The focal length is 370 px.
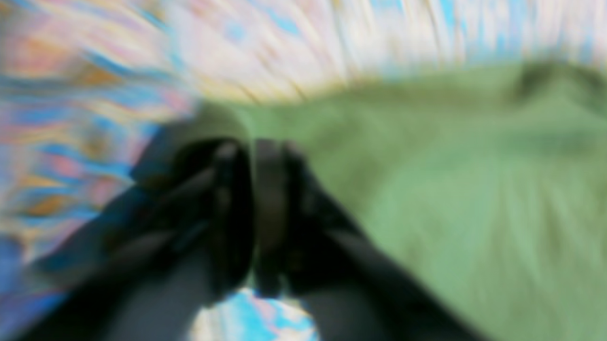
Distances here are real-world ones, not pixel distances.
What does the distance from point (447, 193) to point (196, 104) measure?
14.4cm

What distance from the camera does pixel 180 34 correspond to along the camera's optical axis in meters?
0.182

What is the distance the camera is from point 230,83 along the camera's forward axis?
187 mm

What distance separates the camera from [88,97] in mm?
156

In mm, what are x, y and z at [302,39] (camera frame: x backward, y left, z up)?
(-212, 1, 74)

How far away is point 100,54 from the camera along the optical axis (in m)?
0.163

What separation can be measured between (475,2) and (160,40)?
227mm

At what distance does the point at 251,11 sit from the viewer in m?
0.203

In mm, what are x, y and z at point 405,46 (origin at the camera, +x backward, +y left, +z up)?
(-245, -63, 77)

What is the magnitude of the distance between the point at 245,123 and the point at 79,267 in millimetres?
99

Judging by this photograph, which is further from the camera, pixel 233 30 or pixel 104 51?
pixel 233 30

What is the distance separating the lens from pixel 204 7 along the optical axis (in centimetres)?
19.1

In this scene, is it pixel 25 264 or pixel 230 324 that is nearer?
pixel 25 264

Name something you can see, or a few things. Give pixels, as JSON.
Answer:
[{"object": "t-shirt", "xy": [463, 212]}]

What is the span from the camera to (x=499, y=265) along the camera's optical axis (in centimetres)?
21.8

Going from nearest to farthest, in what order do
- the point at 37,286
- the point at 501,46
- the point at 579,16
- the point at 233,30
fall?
the point at 37,286, the point at 233,30, the point at 501,46, the point at 579,16

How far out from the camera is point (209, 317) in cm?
15.4

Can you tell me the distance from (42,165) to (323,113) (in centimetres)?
13.6
